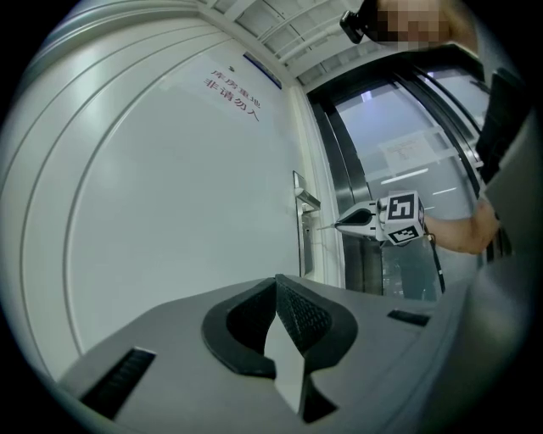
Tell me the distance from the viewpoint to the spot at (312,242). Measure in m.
0.404 m
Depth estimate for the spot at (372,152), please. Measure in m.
0.696 m
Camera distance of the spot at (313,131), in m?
0.592 m
